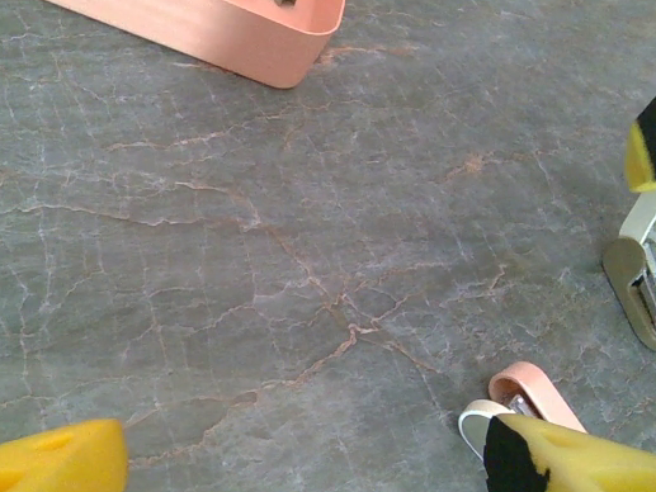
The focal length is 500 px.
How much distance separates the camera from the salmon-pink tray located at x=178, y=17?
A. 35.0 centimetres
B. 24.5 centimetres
B. 24.5 centimetres
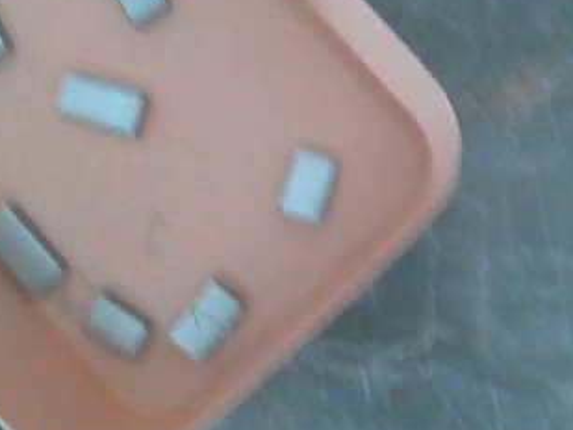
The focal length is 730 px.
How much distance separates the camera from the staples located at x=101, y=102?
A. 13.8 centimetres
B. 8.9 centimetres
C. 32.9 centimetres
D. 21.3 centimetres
D. 21.3 centimetres
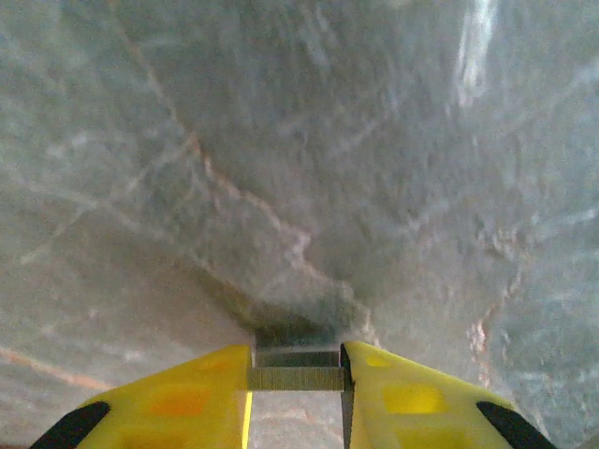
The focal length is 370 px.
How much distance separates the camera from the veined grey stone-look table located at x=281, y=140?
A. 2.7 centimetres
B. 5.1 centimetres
B. 5.1 centimetres
